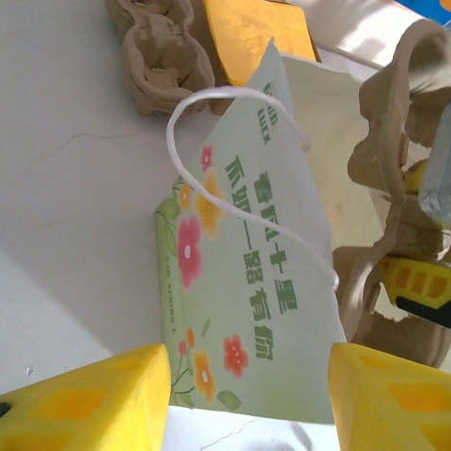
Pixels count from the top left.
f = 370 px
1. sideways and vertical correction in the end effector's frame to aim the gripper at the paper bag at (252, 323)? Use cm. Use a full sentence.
The in-plane displacement from the gripper axis to the paper bag at (252, 323) amounts to 0.4 cm to the right and 8.8 cm down.
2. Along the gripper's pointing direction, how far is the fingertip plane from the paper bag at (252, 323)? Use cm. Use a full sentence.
To be level with the paper bag at (252, 323), the gripper must still advance 11.8 cm.
